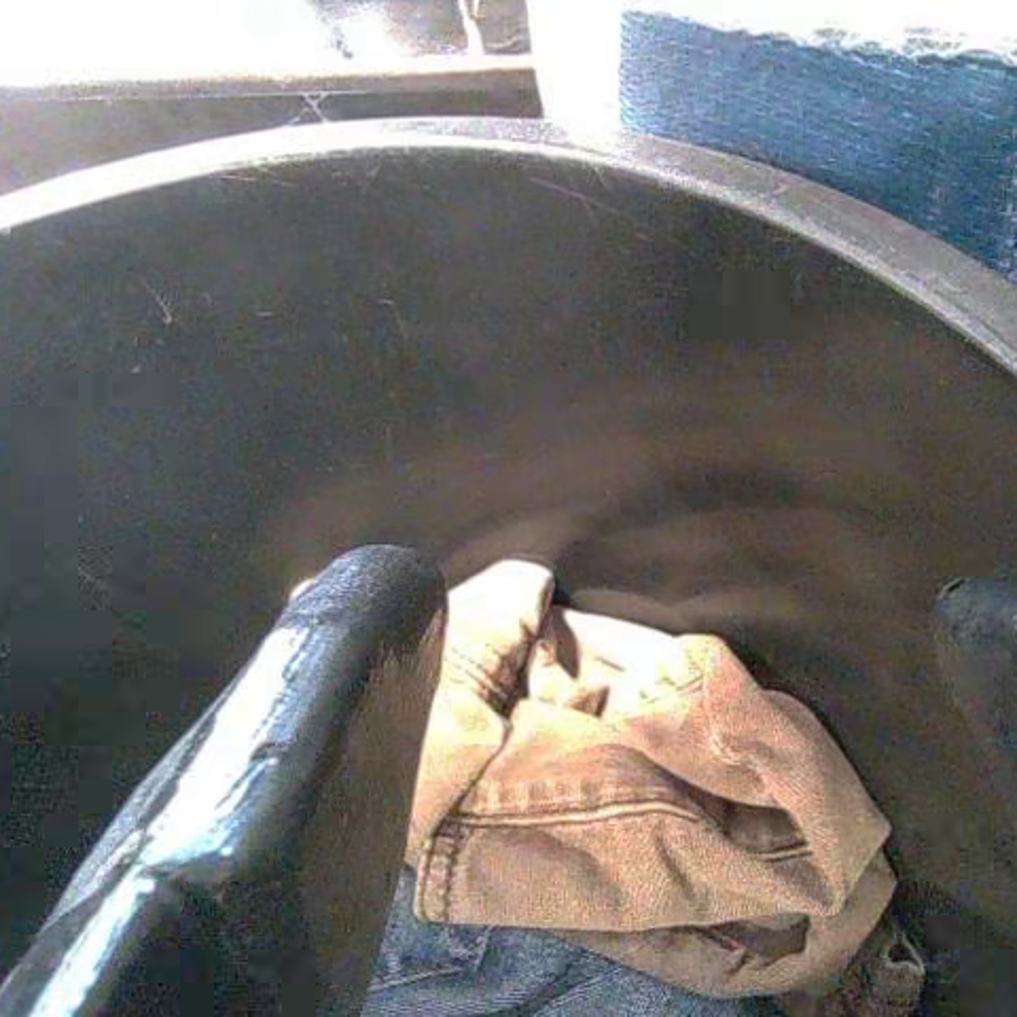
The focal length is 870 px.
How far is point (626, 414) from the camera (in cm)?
18.2
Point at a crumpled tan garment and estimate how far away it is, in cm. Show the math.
Position in the image: (643, 806)
Edge pixels: (636, 969), (724, 642)
Size in the image = √((724 − 636)² + (969 − 642)²) = 339 px
Real size ≈ 8.1 cm
Depth = focal length × real size / size in the image = 870 × 8.1 / 339 = 20.8 cm
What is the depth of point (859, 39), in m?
0.150
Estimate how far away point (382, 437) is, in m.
0.199
